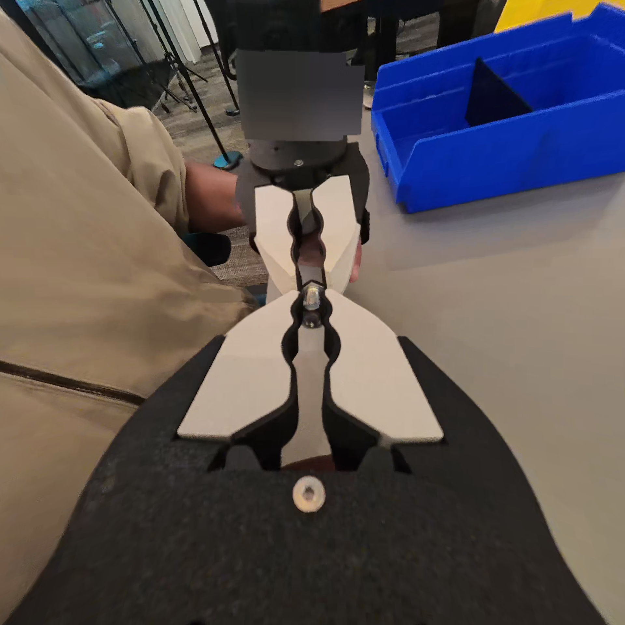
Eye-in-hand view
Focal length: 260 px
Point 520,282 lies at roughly 27.8 centimetres from the camera.
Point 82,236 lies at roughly 23.3 centimetres from the camera.
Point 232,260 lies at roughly 146.1 centimetres from the camera.
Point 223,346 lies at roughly 9.0 centimetres from the camera.
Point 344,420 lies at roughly 6.8 centimetres from the camera.
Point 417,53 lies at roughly 227.2 centimetres from the camera.
